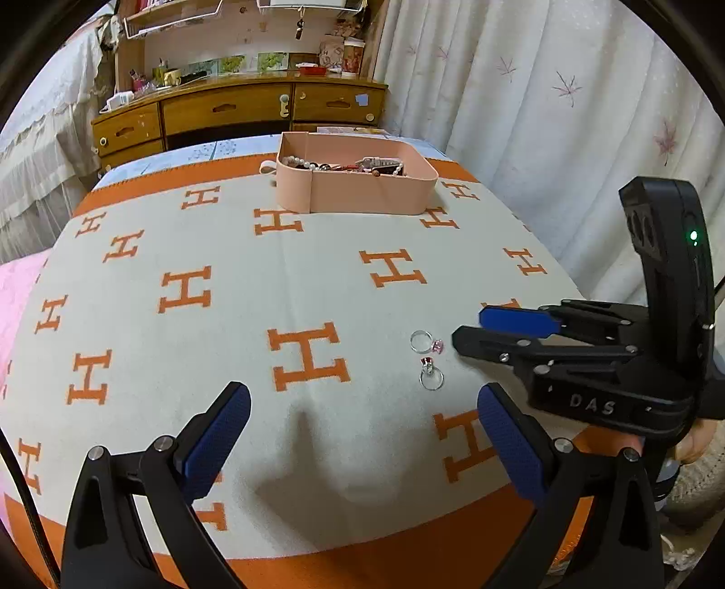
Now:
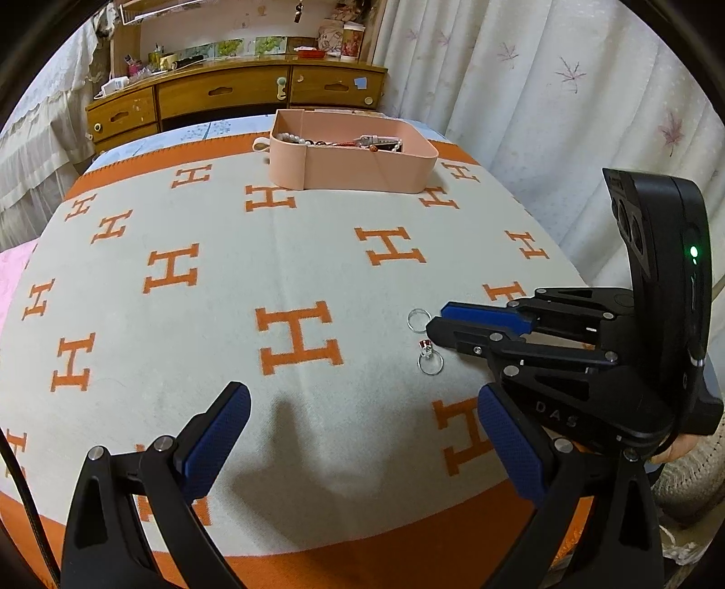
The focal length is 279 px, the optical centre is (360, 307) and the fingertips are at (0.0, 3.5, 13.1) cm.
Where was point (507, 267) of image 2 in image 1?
[505, 284]
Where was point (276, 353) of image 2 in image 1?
[288, 371]
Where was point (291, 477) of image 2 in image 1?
[305, 485]
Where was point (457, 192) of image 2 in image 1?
[457, 212]
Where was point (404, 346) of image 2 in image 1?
[407, 365]
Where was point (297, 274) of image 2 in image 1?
[305, 296]
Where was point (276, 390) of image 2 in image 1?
[288, 405]
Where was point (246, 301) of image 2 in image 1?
[258, 323]
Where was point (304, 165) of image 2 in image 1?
[310, 190]
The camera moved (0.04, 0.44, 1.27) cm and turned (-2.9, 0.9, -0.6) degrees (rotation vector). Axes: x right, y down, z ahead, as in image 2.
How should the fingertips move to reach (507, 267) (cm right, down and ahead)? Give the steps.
Match in image 1: (505, 284)
Lens distortion: too large to triangulate
Estimated depth ≈ 23.5 cm
Right of the camera ≈ 13.8 cm
Down from the camera ≈ -3.8 cm
Offset = (right, down, depth) - fingertips = (13.8, -3.8, 23.5) - (0.0, 3.5, 13.1) = (13.8, -7.3, 10.4) cm
Between the fingers? no
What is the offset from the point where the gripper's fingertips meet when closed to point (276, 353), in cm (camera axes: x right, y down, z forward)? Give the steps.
Match in image 1: (288, 371)
Lens distortion: small
Without the rotation = (288, 371) rotated by (2.9, -0.9, 0.6) degrees = (283, 356)
Disparity in x = 283 - 276 = 7 px, too small to triangulate
Estimated depth ≈ 15.1 cm
Right of the camera ≈ -4.8 cm
Down from the camera ≈ 2.6 cm
Offset = (right, down, depth) - fingertips = (-4.8, 2.6, 15.1) - (0.0, 3.5, 13.1) = (-4.8, -0.9, 2.0) cm
Between the fingers? no
